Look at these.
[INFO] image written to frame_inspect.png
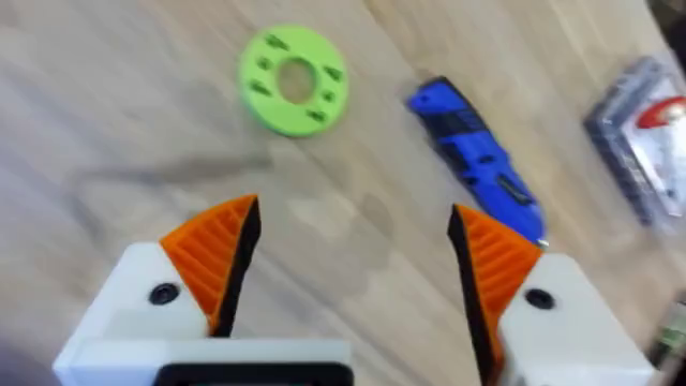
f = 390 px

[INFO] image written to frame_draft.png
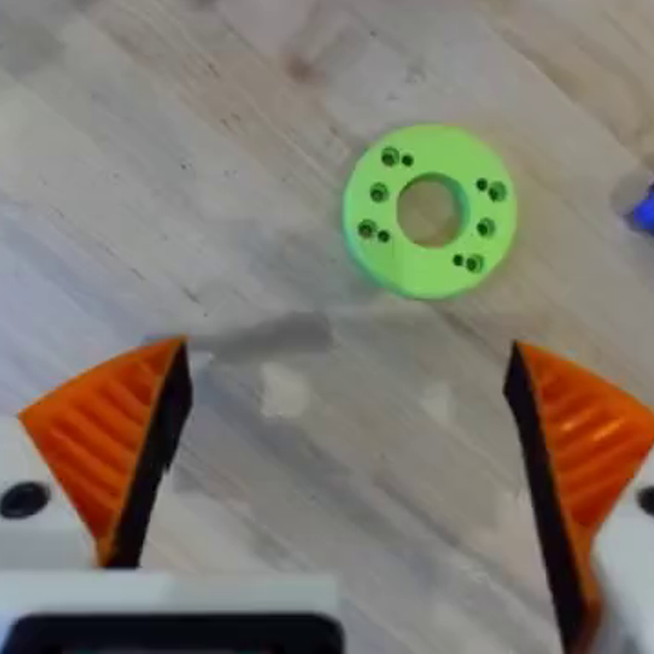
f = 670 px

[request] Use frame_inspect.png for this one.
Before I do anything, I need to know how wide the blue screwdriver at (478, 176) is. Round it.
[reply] 2 inches wide.
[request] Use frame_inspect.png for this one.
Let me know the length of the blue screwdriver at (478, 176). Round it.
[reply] Best guess, 8 inches.
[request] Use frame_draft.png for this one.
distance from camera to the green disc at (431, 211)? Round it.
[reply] 14 inches, roughly.
